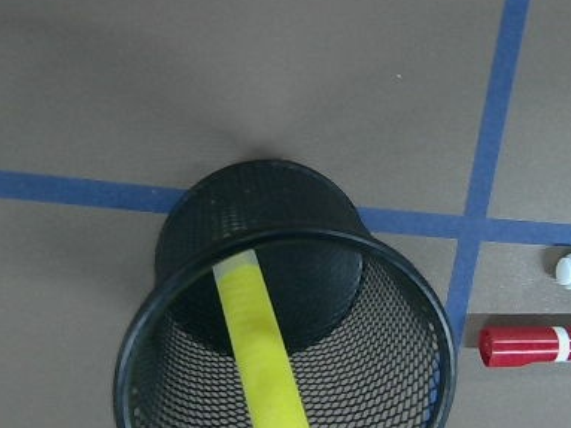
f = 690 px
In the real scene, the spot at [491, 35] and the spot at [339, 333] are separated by 13 cm, point to point.
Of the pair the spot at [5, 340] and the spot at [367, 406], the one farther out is the spot at [5, 340].
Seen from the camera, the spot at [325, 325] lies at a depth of 28 cm.
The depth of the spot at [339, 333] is 28 cm.
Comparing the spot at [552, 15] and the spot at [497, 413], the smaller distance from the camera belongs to the spot at [552, 15].
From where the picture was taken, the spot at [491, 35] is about 26 cm away.
